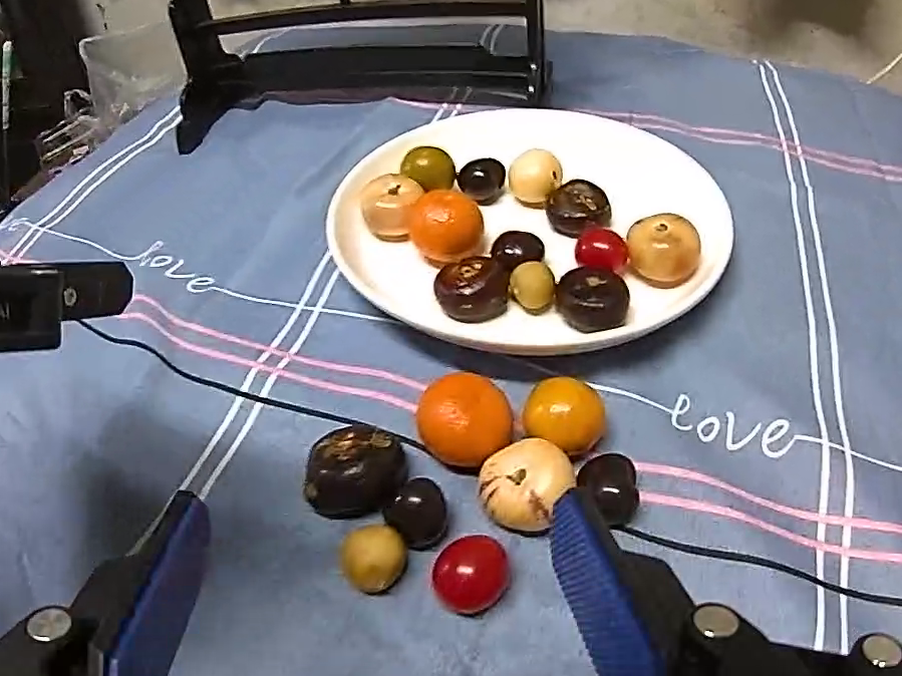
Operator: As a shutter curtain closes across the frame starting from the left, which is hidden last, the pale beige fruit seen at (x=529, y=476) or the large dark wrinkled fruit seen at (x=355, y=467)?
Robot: the pale beige fruit
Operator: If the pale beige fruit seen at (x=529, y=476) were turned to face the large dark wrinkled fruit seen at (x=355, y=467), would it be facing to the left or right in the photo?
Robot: left
